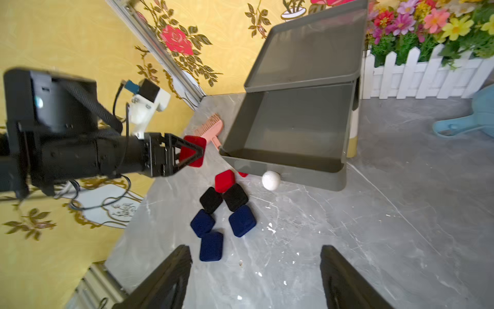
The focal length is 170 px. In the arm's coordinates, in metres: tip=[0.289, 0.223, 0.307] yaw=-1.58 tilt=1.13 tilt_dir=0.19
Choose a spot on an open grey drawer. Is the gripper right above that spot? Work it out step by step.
Open grey drawer: at (307, 179)
Where the gripper would land: (318, 280)
Gap right in the image: about 0.027 m (measured in the arm's xy plane; from this camera angle, the point appears left of the landing spot)
Gap up in the image: about 0.099 m
Image right, in the arm's axes = (cos(yaw), sin(yaw)) = (cos(-1.58), sin(-1.58)) = (-0.009, -1.000)
Image up, in the arm's axes = (-sin(yaw), cos(yaw)) = (1.000, -0.009)
Move = gap right * image right + gap up * image up = 0.027 * (-0.009, -1.000) + 0.099 * (1.000, -0.009) = (0.099, -0.028) m
Goal = tip + move = (0.289, 0.223) + (0.099, -0.028) = (0.388, 0.195) m
Distance to move = sqrt(0.099^2 + (-0.028)^2) = 0.103 m
Lined up (within 0.02 m)? 0.103 >= 0.02, so no
